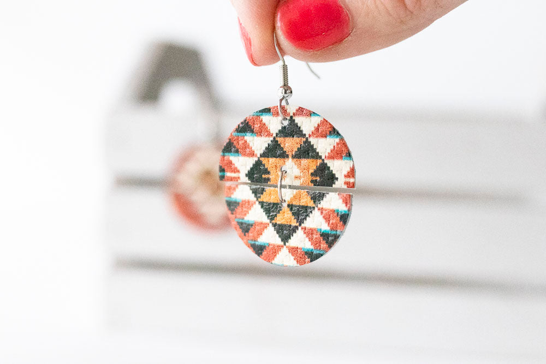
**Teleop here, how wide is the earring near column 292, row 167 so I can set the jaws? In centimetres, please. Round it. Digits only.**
3

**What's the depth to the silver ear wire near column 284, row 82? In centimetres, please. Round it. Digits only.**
16

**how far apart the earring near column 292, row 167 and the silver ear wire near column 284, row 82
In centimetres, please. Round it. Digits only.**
2

